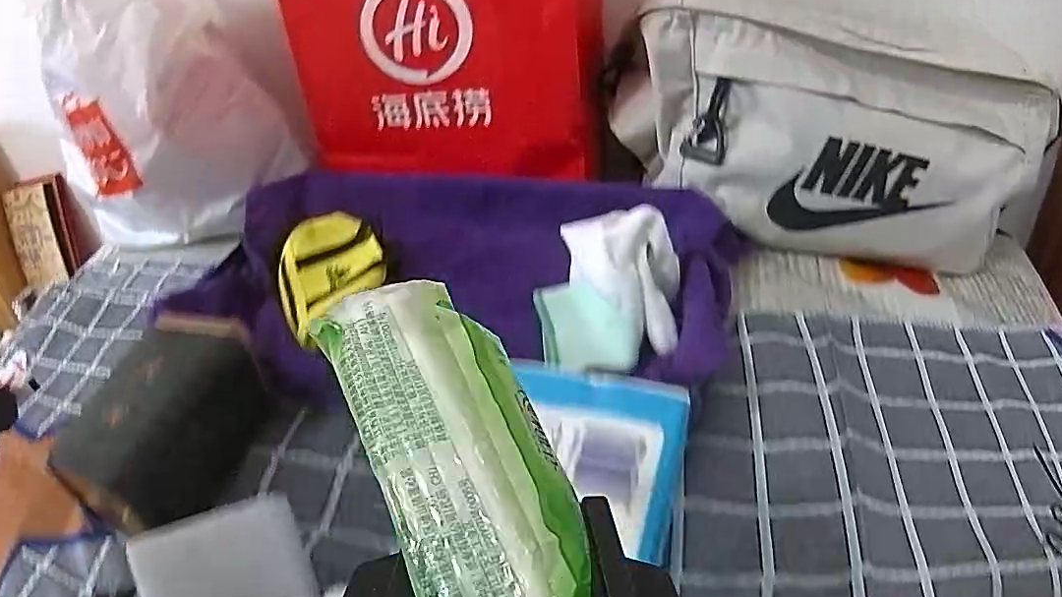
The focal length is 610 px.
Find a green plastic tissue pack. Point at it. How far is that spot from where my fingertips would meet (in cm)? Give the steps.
Where the fingertips would meet: pixel (517, 526), depth ≈ 12.9 cm
Green plastic tissue pack: pixel (464, 486), depth ≈ 9.5 cm
Ahead = object depth - fingertip depth = 9.5 - 12.9 = -3.4 cm
Right of the fingertips ≈ -0.9 cm
Down from the fingertips ≈ -1.6 cm
Total distance = √(ahead² + right² + down²) = √((-3.4)² + (-0.9)² + (-1.6)²) = 3.9 cm
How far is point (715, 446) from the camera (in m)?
0.295
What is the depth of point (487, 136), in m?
0.431
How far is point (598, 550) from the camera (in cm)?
9.4
